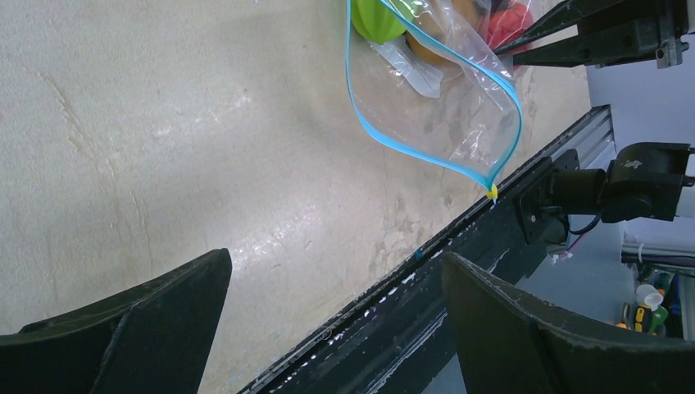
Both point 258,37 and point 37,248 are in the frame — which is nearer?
point 37,248

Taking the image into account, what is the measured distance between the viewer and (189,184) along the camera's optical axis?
219 millimetres

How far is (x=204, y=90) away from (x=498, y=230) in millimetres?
361

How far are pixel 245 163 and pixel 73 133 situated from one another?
0.094 m

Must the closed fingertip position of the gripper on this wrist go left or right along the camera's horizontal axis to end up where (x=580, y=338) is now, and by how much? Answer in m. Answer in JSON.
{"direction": "right", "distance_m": 0.048}

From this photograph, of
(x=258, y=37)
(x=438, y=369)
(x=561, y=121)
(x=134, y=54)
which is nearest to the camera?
(x=134, y=54)

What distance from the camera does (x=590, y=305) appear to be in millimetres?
614

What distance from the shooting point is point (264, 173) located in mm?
249

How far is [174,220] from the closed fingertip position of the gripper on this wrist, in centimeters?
12.0

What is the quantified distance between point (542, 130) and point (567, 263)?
212mm

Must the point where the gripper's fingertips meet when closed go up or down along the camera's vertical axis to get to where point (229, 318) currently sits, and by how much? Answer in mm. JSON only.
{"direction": "down", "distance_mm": 55}

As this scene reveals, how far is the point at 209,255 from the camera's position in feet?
0.428

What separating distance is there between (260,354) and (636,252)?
0.781m

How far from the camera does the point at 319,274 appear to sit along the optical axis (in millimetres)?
279

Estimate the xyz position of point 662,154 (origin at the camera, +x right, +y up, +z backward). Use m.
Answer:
(0.355, 0.050, -0.400)

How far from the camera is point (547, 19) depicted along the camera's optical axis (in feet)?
0.907

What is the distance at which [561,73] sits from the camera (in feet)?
1.816

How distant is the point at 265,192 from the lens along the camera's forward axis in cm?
25.0

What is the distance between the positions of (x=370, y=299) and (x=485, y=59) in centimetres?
22.7

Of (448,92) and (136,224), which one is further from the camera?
(448,92)

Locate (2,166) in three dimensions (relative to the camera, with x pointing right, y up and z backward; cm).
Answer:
(-16.6, 1.5, -16.7)

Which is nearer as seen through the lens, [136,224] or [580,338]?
[580,338]

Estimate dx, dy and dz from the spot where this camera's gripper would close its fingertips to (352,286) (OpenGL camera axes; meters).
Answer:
(0.007, -0.049, -0.151)

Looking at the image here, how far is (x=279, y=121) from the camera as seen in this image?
0.840ft

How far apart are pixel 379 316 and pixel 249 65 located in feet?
0.752

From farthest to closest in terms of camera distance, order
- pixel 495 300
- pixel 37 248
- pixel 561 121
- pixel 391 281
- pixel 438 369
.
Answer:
pixel 561 121 > pixel 438 369 > pixel 391 281 > pixel 37 248 > pixel 495 300

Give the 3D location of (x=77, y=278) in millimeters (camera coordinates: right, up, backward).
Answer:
(-145, -42, -185)
